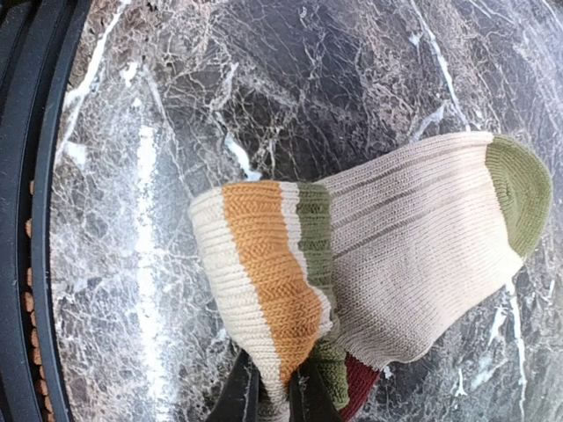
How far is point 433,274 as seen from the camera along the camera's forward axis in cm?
10.8

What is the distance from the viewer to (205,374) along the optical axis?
0.328 feet

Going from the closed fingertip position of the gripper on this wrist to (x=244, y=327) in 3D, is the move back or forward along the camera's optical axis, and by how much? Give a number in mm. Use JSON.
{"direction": "back", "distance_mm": 17}

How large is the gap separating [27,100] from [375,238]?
6.56 inches

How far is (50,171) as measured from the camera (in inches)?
4.04

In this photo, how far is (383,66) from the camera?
4.96 inches

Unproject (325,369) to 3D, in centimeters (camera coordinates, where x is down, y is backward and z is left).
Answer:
(5.0, -8.5, -1.6)

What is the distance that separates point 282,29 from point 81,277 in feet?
0.451

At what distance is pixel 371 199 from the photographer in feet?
0.359

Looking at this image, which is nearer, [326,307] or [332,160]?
[326,307]

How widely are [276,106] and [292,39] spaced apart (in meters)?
0.038

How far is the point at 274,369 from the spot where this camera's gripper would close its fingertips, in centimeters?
2.1

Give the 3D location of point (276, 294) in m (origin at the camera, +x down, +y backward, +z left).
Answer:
(0.021, -0.075, -0.001)

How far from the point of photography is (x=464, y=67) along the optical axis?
0.438 ft

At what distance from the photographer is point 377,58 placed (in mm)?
126

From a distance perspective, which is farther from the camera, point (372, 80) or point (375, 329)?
point (372, 80)

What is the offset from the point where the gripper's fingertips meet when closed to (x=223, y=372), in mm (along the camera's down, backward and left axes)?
(8, -7, 19)

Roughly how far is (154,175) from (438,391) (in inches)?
6.14

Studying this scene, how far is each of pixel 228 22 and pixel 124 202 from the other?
93 millimetres

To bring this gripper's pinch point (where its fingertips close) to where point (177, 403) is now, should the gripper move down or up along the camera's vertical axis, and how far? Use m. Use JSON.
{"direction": "down", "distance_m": 0.023}

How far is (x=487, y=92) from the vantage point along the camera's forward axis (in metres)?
0.133

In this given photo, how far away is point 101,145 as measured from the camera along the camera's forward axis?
0.107m

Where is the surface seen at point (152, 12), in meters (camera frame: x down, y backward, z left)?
(-0.097, -0.117, 0.059)

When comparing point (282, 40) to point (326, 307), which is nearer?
point (326, 307)

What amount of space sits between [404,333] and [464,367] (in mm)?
53
